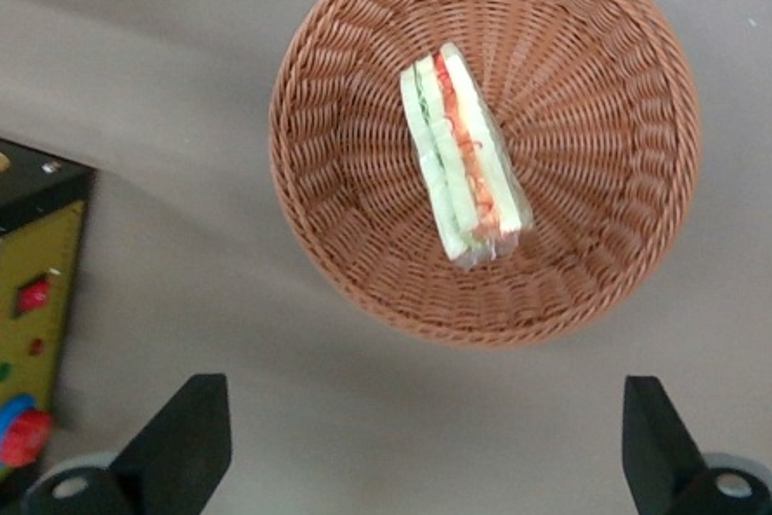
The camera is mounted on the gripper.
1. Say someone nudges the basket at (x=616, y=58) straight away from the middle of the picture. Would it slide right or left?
right
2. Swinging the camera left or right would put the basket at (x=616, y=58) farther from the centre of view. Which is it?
left
